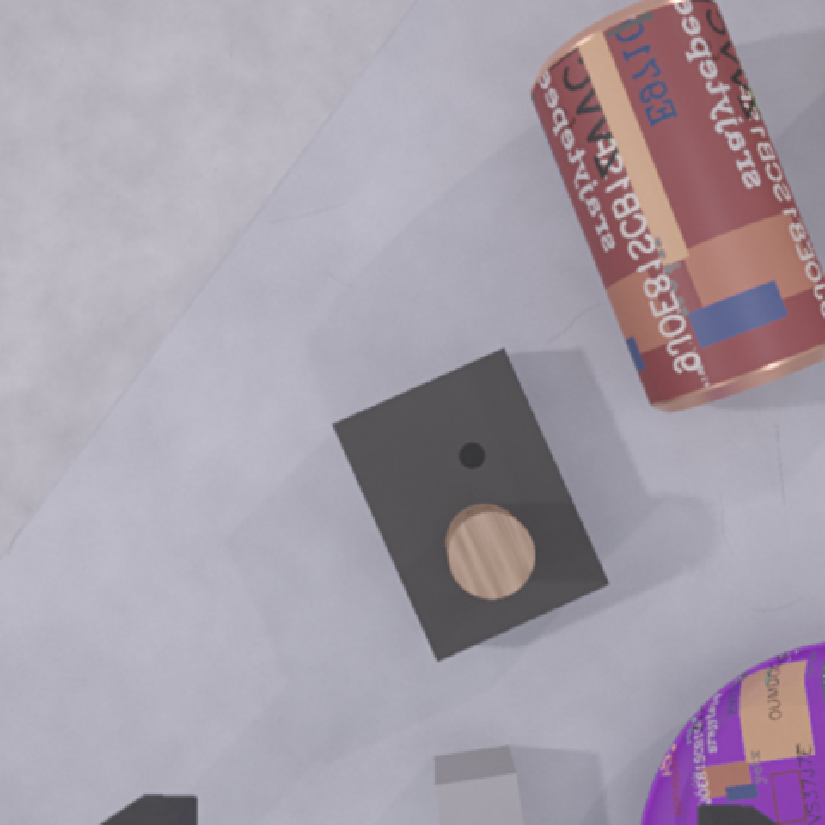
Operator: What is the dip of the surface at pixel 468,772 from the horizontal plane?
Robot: About 89°
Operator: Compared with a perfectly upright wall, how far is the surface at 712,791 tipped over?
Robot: About 90°
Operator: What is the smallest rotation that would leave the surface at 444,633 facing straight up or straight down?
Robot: About 0°
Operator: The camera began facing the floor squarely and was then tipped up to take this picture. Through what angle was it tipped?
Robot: About 2°
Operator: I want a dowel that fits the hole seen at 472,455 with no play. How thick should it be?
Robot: About 0.9 centimetres
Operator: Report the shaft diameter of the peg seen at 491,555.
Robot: About 2.6 centimetres
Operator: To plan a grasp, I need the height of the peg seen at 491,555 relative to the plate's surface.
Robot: About 3.4 centimetres
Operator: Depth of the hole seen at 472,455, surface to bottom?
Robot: About 0.9 centimetres
